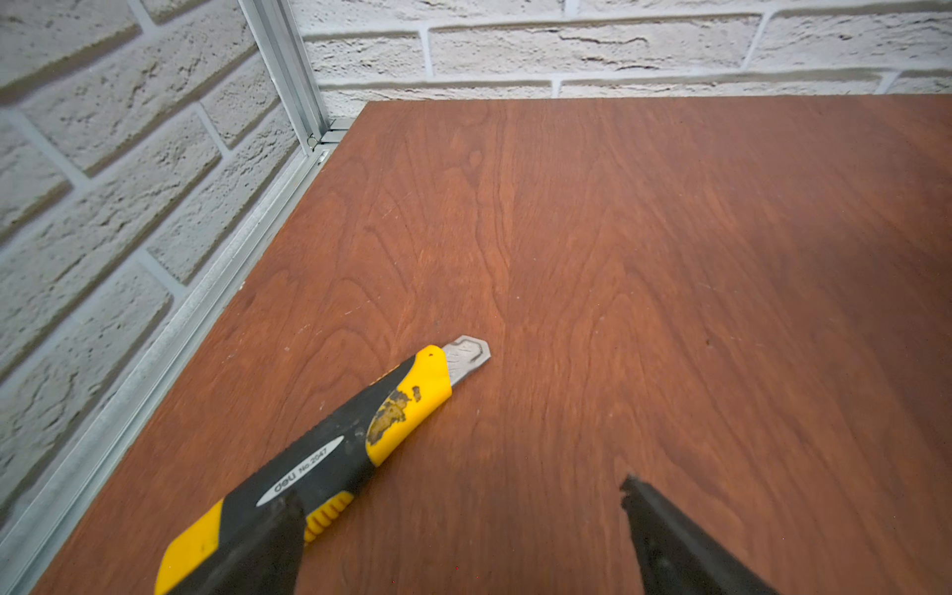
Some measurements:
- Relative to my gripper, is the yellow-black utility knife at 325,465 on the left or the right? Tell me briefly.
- Left, judging by the image.
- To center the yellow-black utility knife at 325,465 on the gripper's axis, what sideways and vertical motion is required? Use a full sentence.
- It's 60 mm left and 30 mm down in the gripper's frame.
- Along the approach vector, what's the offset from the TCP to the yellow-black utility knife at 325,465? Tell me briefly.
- 34 mm from the fingertips.
